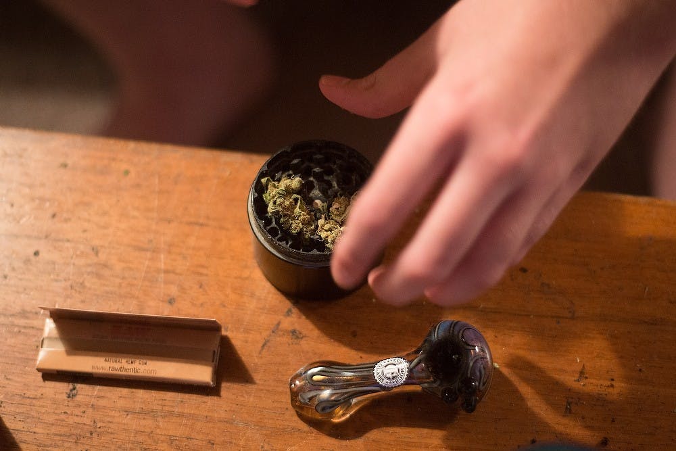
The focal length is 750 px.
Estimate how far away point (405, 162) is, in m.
0.23
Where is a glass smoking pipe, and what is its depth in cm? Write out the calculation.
Pixel: (420, 367)
Edges: (291, 395), (491, 357)
Size in the image = √((491 - 291)² + (395 - 357)²) = 204 px
Actual size ≈ 8.7 cm
Distance = focal length · actual size / size in the image = 750 · 8.7 / 204 = 32.0 cm
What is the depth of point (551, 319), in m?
0.35
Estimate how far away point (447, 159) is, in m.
0.24
